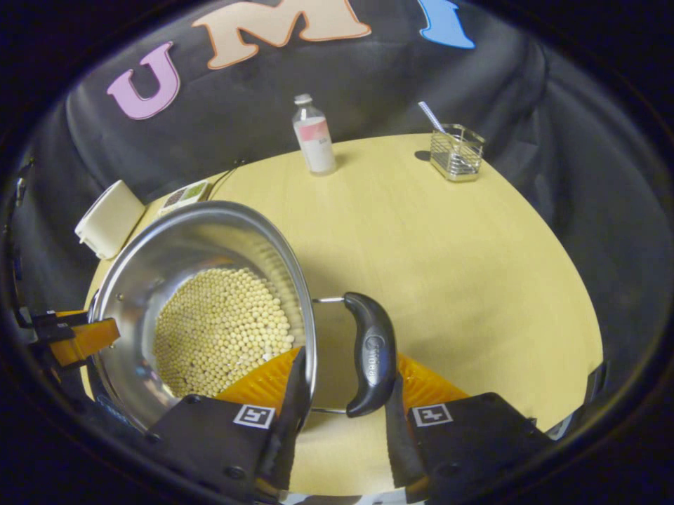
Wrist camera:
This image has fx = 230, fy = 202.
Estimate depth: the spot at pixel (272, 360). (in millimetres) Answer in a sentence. From the lens, the spot at pixel (272, 360) is about 111 millimetres away.
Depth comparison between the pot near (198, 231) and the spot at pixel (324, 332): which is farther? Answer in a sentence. When the pot near (198, 231) and the spot at pixel (324, 332) are compared by camera distance, the farther is the spot at pixel (324, 332).
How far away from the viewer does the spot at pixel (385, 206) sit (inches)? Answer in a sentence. Measured from the camera, the spot at pixel (385, 206) is 13.6 inches away.
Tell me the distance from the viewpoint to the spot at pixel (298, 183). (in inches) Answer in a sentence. The spot at pixel (298, 183) sits 17.3 inches from the camera.
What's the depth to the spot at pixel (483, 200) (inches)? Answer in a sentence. From the lens, the spot at pixel (483, 200) is about 12.6 inches away.
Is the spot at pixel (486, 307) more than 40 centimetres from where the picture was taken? No.
